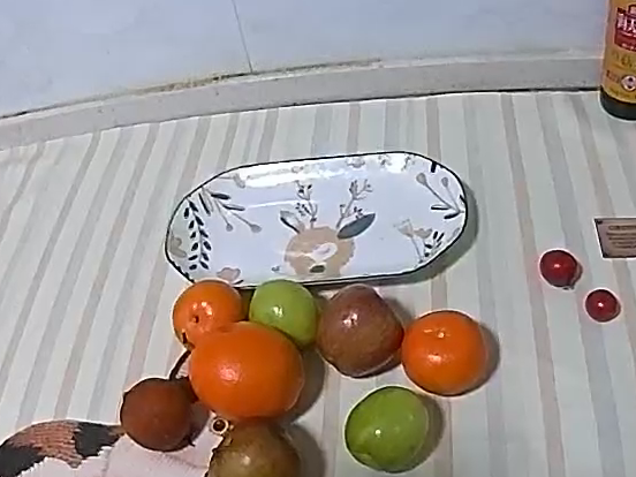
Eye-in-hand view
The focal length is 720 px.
Lengthwise, the fruit plate comes in at around 277 mm.
In this image, the depth of the fruit plate is roughly 647 mm.
The small brown card lies at roughly 615 mm from the camera.
